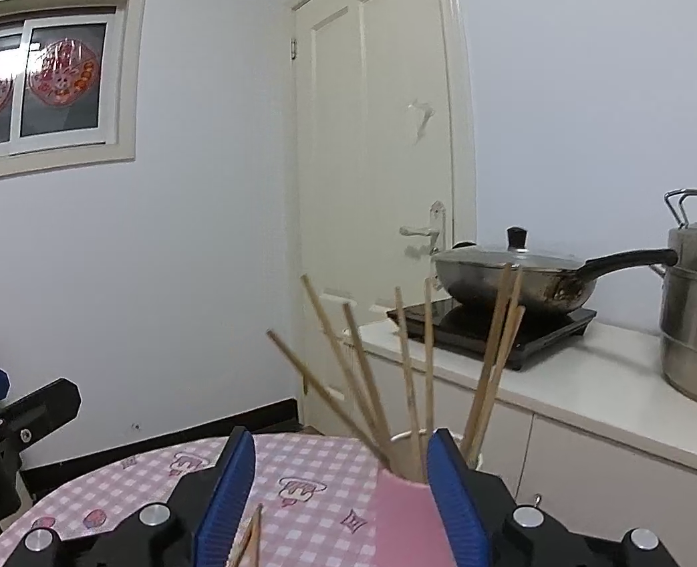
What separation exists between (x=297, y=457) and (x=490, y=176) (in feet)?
2.802

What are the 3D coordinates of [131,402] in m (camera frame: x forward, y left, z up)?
(1.491, 0.895, -0.471)

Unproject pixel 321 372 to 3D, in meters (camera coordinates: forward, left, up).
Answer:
(1.757, 0.115, -0.383)

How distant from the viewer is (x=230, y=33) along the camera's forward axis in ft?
5.133

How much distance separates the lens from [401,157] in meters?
1.253

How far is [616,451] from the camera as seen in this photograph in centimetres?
37.0

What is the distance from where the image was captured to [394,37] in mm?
1196

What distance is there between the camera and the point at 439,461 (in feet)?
0.359

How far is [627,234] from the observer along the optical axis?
2.441ft

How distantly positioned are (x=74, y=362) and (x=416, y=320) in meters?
1.366

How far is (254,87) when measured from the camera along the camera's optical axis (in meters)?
1.667

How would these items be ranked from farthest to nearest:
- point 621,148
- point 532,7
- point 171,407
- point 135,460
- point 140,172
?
point 171,407
point 140,172
point 532,7
point 621,148
point 135,460

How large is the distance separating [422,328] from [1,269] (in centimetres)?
148.8

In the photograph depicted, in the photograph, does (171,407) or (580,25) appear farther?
(171,407)

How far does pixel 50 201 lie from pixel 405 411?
144.7 cm

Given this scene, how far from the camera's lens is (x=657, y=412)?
15.25 inches

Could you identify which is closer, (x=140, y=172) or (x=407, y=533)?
(x=407, y=533)

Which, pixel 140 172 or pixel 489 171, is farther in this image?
pixel 140 172

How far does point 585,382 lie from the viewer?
49.9cm

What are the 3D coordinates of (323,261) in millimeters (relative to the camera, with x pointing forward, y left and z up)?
(1653, 98, 87)

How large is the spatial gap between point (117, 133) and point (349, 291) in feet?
3.652

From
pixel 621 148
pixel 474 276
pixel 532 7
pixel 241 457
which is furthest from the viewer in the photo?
pixel 532 7

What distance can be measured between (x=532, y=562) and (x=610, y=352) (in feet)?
2.295
